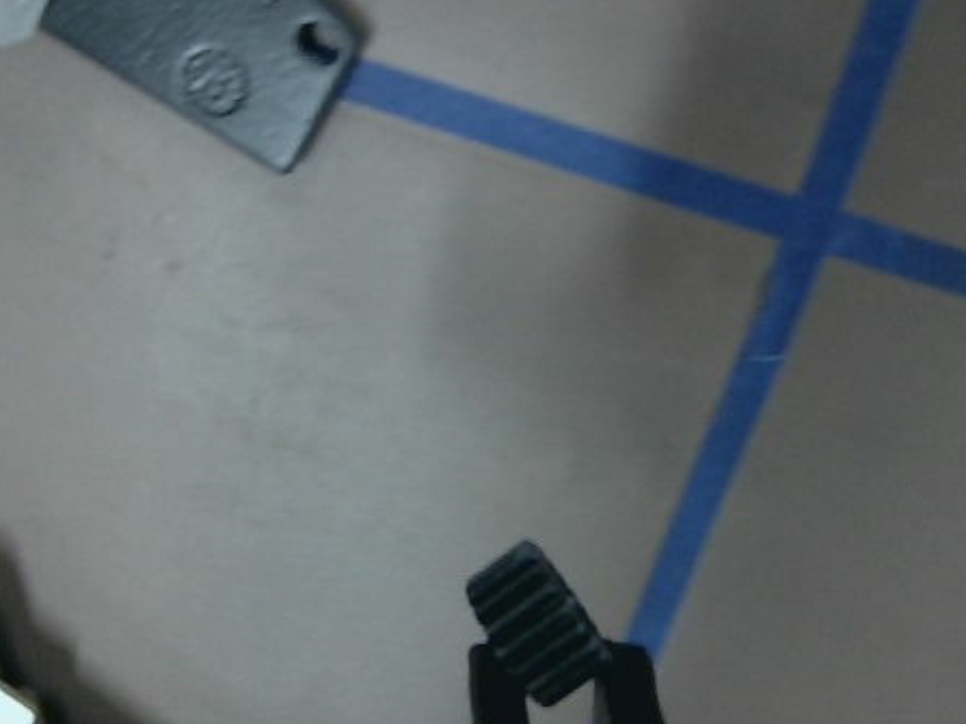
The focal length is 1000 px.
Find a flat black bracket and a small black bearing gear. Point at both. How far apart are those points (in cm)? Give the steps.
Flat black bracket: at (161, 31), depth ≈ 20.4 cm
Small black bearing gear: at (532, 623), depth ≈ 15.3 cm
Gap across the image ≈ 12.9 cm
Depth gap = 20.4 - 15.3 = 5.1 cm
Distance = √(gap across the image² + depth gap²) = √(12.9² + 5.1²) = 13.9 cm
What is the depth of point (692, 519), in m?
0.242
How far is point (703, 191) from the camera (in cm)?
21.6
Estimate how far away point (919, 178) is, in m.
0.212
